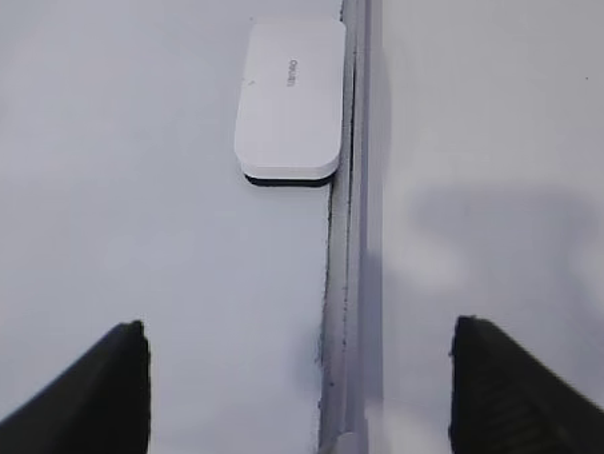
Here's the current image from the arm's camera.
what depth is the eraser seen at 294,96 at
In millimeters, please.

approx. 388 millimeters

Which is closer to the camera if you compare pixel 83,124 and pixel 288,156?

pixel 288,156

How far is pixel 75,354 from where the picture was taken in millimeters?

approx. 327 millimeters

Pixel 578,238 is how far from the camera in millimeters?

approx. 364 millimeters

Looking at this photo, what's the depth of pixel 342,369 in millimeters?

approx. 317 millimeters

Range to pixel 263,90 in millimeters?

approx. 392 millimeters

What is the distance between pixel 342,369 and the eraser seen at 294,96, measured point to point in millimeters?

approx. 164 millimeters

